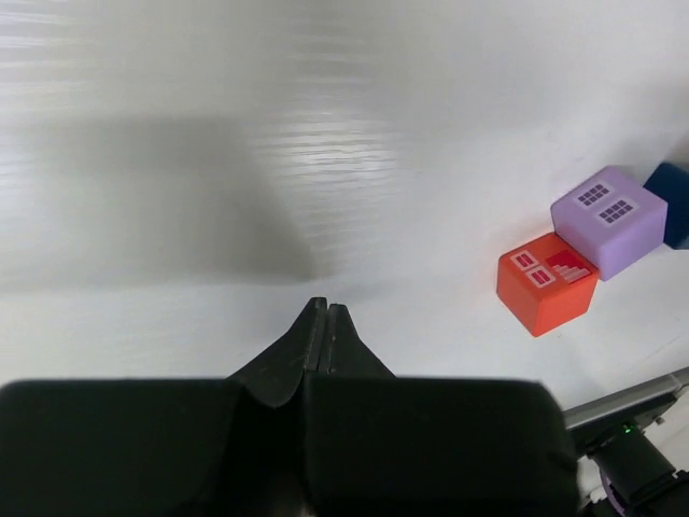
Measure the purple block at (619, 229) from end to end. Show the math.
Actual span ≈ 4.0 cm
Edges: (585, 181), (639, 257)
Span in the image = √((639 − 585)² + (257 − 181)²) = 93 px
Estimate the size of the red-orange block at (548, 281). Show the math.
Actual span ≈ 4.0 cm
Edges: (505, 303), (588, 262)
Span in the image = √((588 − 505)² + (303 − 262)²) = 93 px
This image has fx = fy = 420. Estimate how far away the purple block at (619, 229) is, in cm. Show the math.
Distance = focal length × actual span / span in the image = 420 × 4.0 / 93 = 18.1 cm
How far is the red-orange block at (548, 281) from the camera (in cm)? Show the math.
Distance = focal length × actual span / span in the image = 420 × 4.0 / 93 = 18.1 cm
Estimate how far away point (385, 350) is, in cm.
20.8
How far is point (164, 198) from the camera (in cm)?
11.5
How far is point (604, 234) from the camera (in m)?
0.168
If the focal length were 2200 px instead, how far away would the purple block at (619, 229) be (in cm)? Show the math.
Distance = focal length × actual span / span in the image = 2200 × 4.0 / 93 = 94.6 cm
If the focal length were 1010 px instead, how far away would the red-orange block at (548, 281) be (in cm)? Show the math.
Distance = focal length × actual span / span in the image = 1010 × 4.0 / 93 = 43.4 cm
